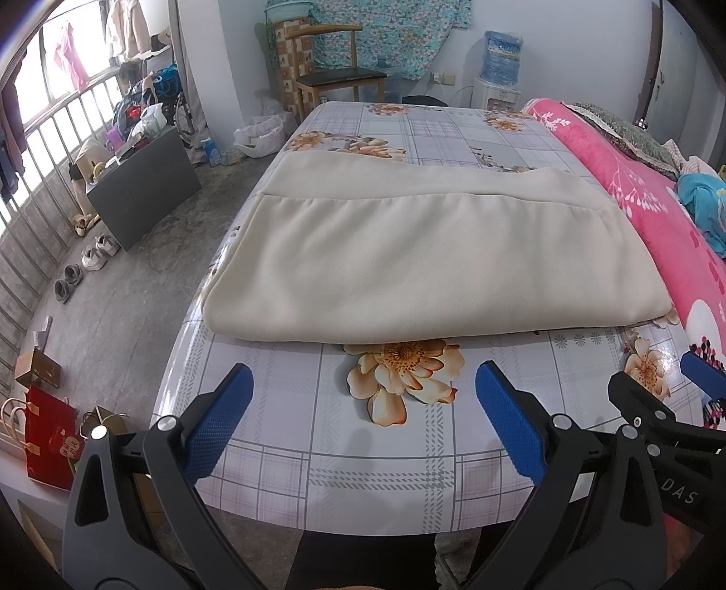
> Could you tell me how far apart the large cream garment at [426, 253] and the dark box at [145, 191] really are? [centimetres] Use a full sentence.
The actual distance between the large cream garment at [426, 253] and the dark box at [145, 191] is close to 139cm.
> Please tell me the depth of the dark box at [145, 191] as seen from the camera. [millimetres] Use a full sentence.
The estimated depth of the dark box at [145, 191] from the camera is 956mm.
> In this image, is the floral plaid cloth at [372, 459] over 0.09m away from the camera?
Yes
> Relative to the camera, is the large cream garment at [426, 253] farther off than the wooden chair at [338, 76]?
No
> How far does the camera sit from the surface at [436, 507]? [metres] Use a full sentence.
The camera is separated from the surface at [436, 507] by 0.14m.
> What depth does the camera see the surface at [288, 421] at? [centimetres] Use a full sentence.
Looking through the camera, the surface at [288, 421] is about 18cm away.
